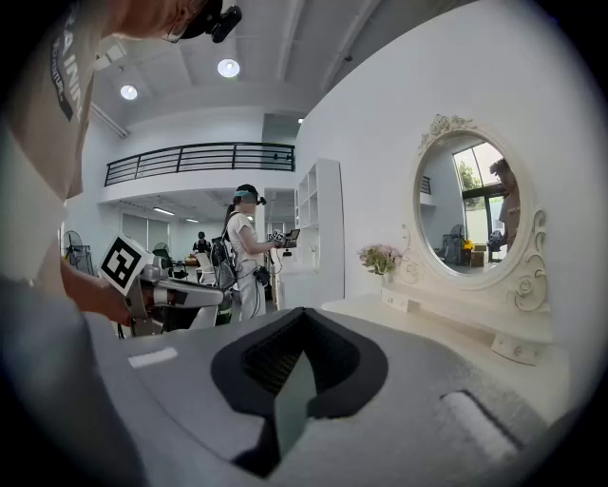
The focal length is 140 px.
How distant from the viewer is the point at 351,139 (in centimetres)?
108.0

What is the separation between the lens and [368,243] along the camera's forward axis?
100.5 cm

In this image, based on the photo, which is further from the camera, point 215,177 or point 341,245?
point 215,177

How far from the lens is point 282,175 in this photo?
10.545 feet

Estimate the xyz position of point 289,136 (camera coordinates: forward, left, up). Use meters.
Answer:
(3.543, 0.420, 2.913)

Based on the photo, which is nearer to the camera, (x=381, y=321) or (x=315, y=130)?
(x=381, y=321)

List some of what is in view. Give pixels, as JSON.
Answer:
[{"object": "table", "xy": [446, 328]}]

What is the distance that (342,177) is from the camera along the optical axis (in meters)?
1.314

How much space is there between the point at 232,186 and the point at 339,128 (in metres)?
2.624

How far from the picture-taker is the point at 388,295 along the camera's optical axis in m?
0.638

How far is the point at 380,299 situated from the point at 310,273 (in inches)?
30.80

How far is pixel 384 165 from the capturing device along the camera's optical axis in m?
0.779

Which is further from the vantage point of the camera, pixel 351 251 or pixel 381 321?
pixel 351 251

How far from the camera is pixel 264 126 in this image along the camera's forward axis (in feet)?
11.194

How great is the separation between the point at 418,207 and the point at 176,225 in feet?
22.956

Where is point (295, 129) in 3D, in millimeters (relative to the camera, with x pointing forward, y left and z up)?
(3567, 239, 3177)

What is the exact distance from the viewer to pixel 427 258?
534 mm

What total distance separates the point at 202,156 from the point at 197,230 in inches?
125.37
